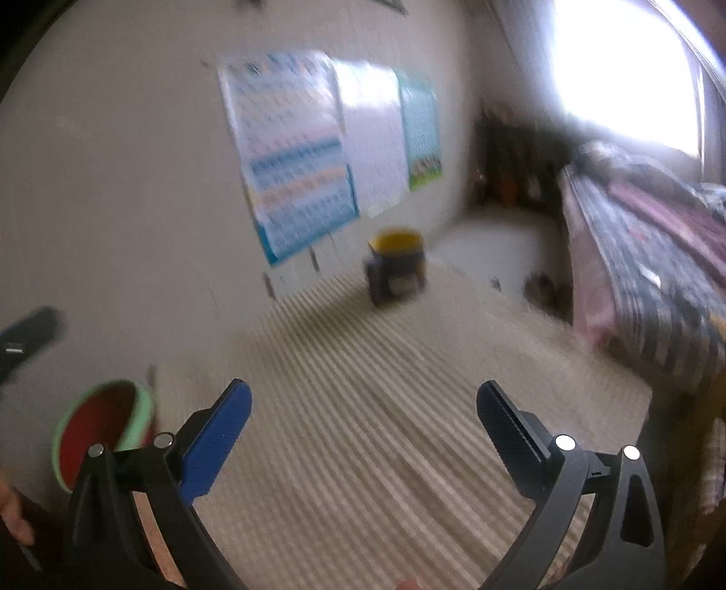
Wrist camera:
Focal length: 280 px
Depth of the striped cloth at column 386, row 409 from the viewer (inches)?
Approximately 10.8 inches
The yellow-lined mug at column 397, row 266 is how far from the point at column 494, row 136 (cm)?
Approximately 230.1 centimeters
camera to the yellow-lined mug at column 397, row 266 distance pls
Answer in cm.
Approximately 39.6 centimeters
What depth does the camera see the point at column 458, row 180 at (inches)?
Approximately 64.9 inches
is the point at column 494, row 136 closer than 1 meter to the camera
No
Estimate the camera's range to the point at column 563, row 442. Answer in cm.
Approximately 6.0 centimeters
